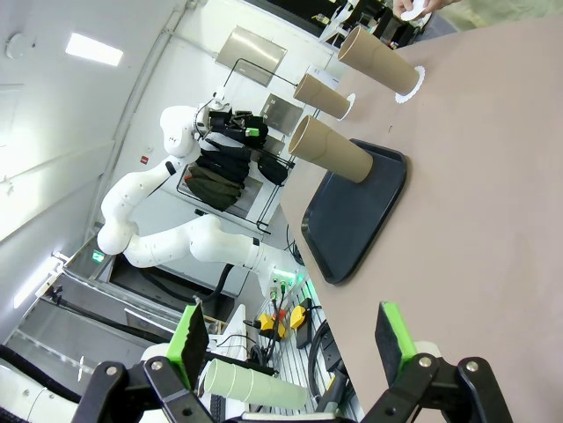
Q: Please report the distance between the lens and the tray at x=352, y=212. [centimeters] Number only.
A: 61.6
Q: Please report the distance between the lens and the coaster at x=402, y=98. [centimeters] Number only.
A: 60.4
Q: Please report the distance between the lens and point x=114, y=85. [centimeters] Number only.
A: 307.5
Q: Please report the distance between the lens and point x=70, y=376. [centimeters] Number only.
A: 225.6
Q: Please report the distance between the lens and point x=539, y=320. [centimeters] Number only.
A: 20.1
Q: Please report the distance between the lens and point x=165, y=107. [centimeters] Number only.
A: 392.2
